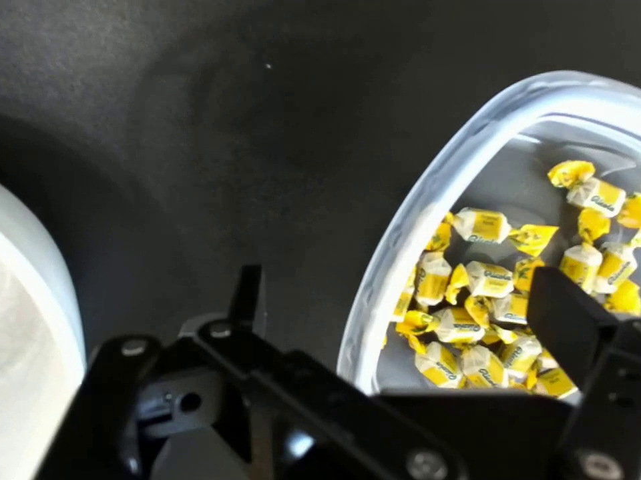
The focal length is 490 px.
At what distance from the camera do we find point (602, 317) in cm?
12.9

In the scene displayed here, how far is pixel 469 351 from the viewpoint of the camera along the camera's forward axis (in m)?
0.250

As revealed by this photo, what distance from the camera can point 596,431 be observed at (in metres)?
0.077

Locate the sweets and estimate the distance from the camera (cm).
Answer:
[481, 283], 23.3 cm

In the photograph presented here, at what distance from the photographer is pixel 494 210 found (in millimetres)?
242

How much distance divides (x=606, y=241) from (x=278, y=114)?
0.571ft

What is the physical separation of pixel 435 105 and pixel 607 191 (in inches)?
3.61

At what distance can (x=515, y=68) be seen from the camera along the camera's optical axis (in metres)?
0.227

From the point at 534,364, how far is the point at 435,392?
0.606ft

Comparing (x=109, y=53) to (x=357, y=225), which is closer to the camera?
(x=109, y=53)

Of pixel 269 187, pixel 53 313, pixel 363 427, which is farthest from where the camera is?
pixel 269 187

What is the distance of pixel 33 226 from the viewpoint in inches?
6.56

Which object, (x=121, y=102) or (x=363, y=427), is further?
(x=121, y=102)

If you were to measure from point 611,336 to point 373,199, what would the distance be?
127mm

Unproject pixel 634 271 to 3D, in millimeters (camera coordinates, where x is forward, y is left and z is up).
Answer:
(260, -163, -17)

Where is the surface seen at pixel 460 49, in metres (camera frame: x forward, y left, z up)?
(0.221, -0.062, 0.085)

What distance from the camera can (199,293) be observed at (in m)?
0.231

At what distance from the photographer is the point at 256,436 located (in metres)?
0.098
